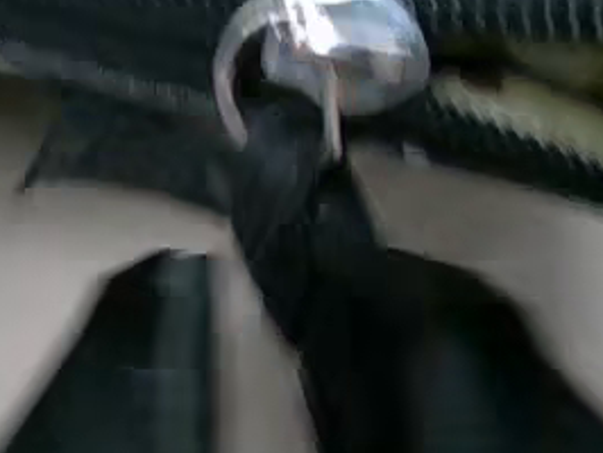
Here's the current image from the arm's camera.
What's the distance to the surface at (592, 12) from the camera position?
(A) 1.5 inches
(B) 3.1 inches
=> (B)
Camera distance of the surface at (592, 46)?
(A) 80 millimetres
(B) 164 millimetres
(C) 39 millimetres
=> (A)
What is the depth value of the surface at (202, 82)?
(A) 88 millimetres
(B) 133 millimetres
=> (A)
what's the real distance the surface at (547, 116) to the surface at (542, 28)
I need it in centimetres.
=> 0.9 centimetres
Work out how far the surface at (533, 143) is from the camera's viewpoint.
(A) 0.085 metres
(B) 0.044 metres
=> (A)
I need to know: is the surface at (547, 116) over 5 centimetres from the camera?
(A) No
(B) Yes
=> (B)
